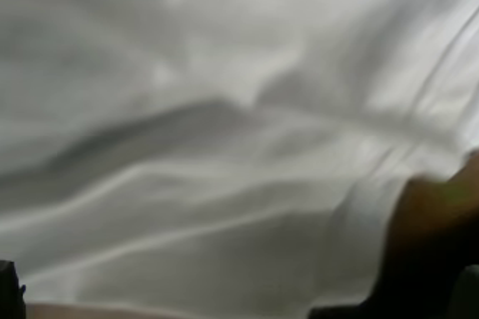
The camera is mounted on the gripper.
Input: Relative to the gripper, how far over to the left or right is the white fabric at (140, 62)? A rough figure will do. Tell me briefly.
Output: Maybe 4 centimeters left.
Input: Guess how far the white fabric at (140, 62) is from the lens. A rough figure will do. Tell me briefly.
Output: Roughly 17 centimeters from the viewpoint.
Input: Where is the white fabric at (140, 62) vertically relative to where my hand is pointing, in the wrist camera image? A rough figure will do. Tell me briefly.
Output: Roughly 2 centimeters up.
